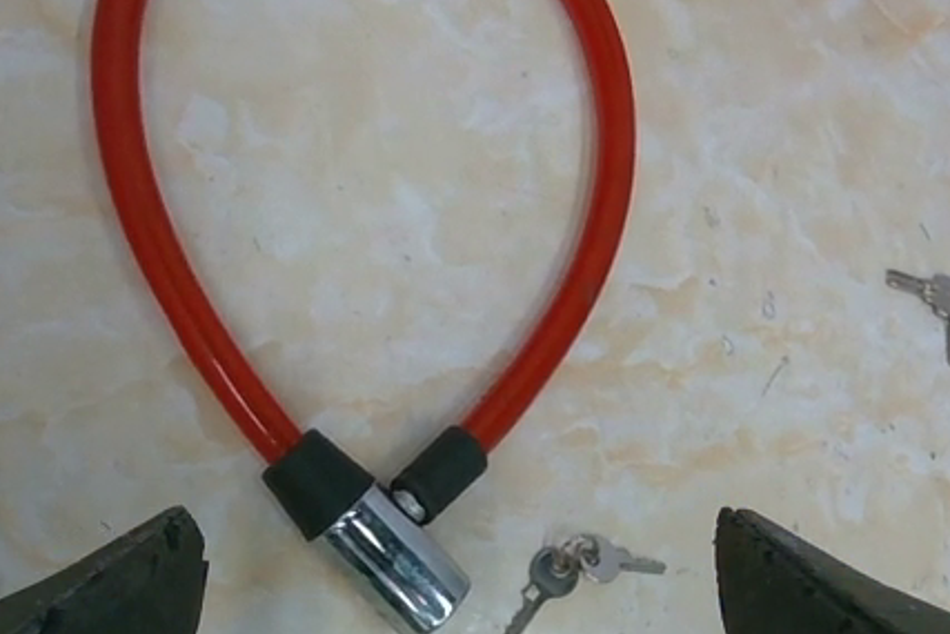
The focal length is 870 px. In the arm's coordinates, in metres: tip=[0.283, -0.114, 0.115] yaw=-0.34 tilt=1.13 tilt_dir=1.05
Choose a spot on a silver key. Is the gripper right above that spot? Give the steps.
Silver key: at (946, 296)
Where the gripper would land: (352, 564)
Offset right in the picture ~ 0.241 m
Offset up in the picture ~ 0.112 m
Picture right, in the arm's axes = (cos(yaw), sin(yaw)) = (cos(-0.34), sin(-0.34)) = (0.943, -0.333)
Picture up, in the arm's axes = (-sin(yaw), cos(yaw)) = (0.333, 0.943)
Move = offset right * picture right + offset up * picture up = 0.241 * (0.943, -0.333) + 0.112 * (0.333, 0.943) = (0.265, 0.025) m
Goal = tip + move = (0.283, -0.114) + (0.265, 0.025) = (0.548, -0.089) m
Distance to move = sqrt(0.265**2 + 0.025**2) = 0.266 m
Lined up (within 0.02 m)? 0.266 >= 0.02, so no
